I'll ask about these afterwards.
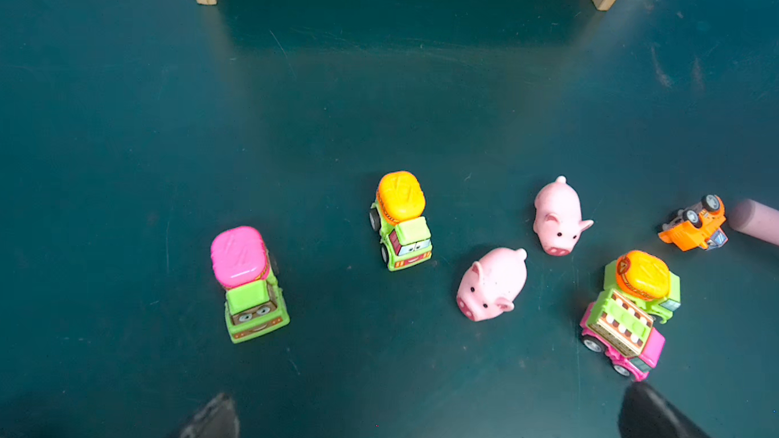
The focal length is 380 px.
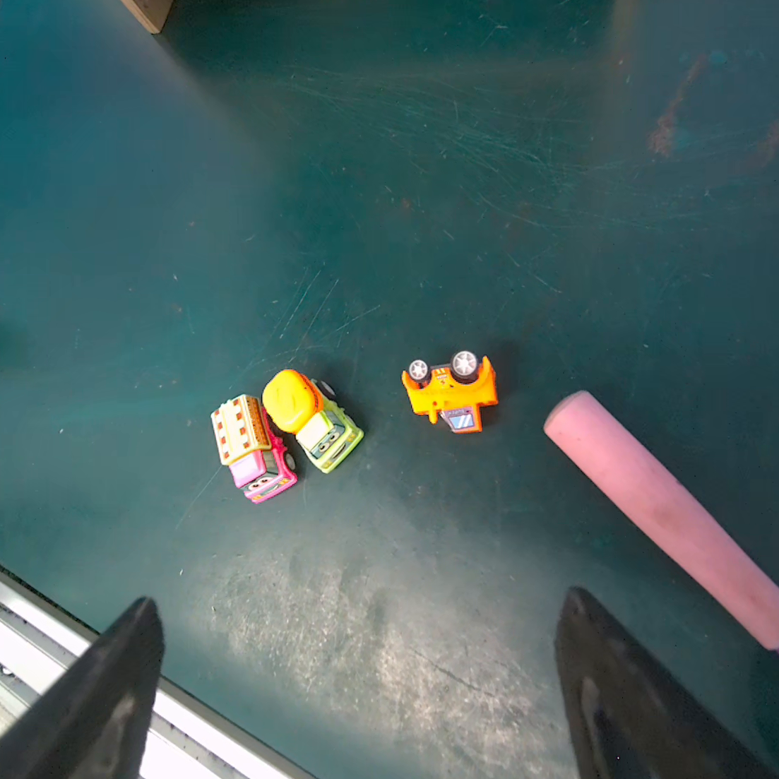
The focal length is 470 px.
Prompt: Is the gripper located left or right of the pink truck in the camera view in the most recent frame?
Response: Right.

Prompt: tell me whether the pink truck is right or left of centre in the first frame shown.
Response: Right.

